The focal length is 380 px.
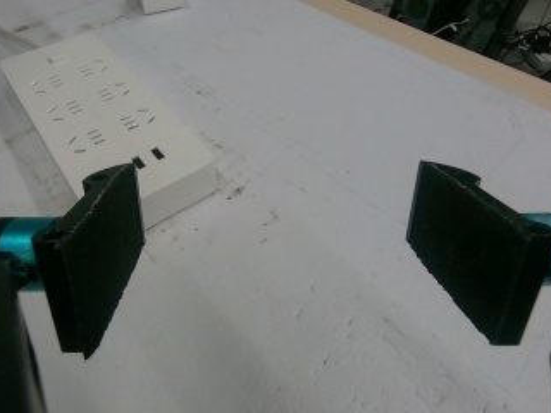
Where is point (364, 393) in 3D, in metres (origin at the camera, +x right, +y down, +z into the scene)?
(0.043, 0.092, 0.187)

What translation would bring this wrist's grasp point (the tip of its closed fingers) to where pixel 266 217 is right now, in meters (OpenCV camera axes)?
(-0.006, 0.001, 0.139)

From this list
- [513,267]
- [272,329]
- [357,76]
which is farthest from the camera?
[357,76]

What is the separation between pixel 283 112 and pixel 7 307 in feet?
0.944

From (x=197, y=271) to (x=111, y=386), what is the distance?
75 mm

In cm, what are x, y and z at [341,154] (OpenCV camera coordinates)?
(5.1, -4.0, 29.4)

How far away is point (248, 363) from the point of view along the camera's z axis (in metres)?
0.192

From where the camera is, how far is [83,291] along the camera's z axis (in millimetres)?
74

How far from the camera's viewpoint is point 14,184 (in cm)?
25.7

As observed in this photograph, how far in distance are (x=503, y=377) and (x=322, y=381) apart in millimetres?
91

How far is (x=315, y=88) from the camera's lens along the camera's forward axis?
347 millimetres

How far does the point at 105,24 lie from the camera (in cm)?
41.0

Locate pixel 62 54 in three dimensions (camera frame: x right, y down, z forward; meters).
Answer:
(-0.186, -0.134, 0.312)

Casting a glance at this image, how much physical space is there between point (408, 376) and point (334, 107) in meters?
0.220

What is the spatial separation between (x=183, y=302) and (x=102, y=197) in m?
0.138

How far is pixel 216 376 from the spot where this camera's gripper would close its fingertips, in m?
0.113

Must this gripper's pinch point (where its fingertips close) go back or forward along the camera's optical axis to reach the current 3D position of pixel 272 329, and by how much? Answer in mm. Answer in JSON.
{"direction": "forward", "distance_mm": 91}

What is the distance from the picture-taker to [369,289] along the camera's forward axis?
8.77 inches

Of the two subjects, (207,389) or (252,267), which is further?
(252,267)

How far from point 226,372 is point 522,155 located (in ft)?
0.896

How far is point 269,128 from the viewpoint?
309 mm

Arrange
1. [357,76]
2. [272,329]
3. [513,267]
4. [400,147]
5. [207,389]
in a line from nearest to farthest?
[513,267]
[207,389]
[272,329]
[400,147]
[357,76]

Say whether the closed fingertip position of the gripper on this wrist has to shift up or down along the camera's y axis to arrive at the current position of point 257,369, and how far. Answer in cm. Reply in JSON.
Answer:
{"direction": "down", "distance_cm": 7.7}

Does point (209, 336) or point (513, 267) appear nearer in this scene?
point (513, 267)

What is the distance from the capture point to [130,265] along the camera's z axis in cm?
9.9

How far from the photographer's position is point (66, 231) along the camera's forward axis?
71mm

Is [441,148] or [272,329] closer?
[272,329]
